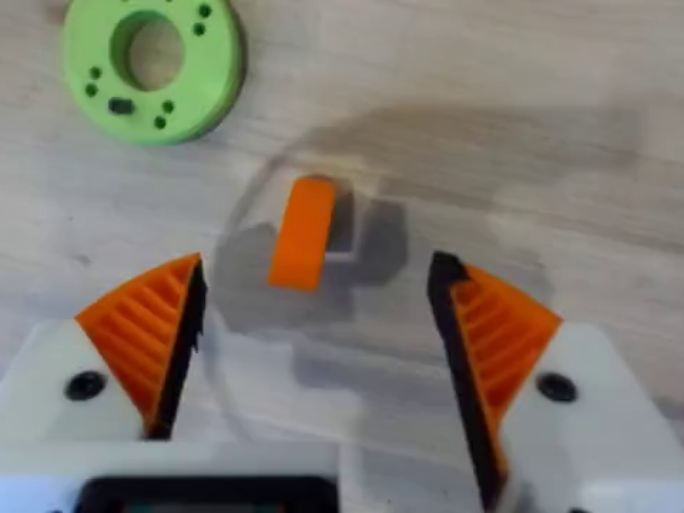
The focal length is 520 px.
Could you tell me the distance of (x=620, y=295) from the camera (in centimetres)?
29.0

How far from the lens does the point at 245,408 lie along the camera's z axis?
0.30 m

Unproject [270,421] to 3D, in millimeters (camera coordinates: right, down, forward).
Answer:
(-42, 96, 303)

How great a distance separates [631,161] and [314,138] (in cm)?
16.4

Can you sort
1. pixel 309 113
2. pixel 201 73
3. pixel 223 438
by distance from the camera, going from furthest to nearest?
pixel 223 438, pixel 309 113, pixel 201 73

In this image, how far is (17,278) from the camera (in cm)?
28.8

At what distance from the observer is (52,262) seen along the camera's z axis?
0.940ft

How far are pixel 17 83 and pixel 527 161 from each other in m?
0.28

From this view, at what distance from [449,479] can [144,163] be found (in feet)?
0.82

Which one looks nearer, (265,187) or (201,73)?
(201,73)

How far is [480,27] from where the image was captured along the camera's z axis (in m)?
0.27

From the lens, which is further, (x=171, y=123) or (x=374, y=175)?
(x=374, y=175)

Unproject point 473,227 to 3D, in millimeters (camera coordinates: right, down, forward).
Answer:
(70, -16, 283)

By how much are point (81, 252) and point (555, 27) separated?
0.28 metres

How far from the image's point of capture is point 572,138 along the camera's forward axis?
0.28 m

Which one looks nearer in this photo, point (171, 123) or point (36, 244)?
point (171, 123)

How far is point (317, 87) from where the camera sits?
27.1 centimetres

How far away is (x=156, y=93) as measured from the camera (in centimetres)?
25.2

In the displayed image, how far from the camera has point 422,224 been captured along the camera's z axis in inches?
11.14

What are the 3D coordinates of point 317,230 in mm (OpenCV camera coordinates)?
(-10, -11, 213)

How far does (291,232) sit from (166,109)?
0.345 ft

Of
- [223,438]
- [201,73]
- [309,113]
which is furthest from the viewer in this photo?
[223,438]

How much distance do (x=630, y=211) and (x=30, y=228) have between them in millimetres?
326
